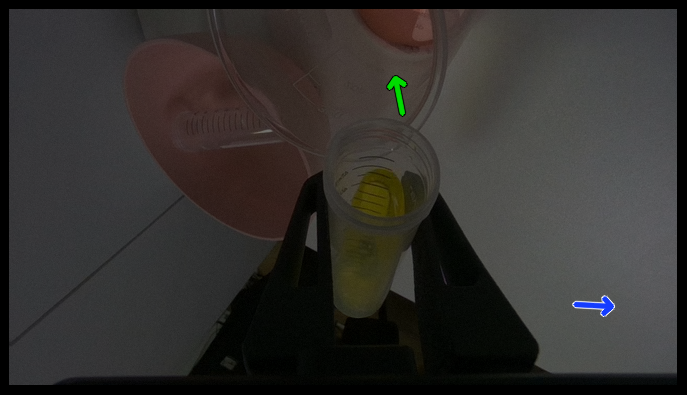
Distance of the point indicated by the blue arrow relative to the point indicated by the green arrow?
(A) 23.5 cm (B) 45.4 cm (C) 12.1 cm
(A) 23.5 cm
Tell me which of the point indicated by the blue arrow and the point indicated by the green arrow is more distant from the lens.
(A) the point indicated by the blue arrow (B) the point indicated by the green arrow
(A) the point indicated by the blue arrow
